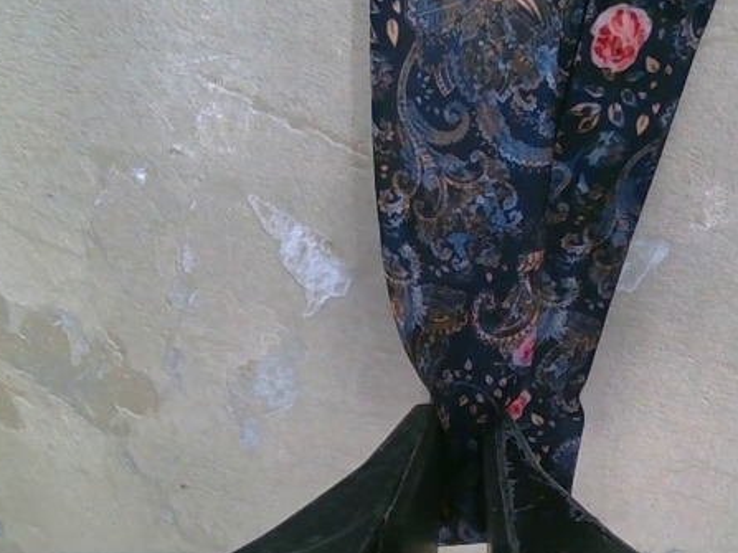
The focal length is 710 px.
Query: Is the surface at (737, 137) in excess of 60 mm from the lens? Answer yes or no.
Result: yes
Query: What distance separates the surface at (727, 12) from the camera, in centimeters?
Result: approximately 12.4 cm
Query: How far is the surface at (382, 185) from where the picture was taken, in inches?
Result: approximately 5.3 in
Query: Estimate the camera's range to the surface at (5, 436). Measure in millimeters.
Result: approximately 208 mm
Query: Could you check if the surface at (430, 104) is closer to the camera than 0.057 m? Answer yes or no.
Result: no
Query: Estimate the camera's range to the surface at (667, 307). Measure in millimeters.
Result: approximately 156 mm
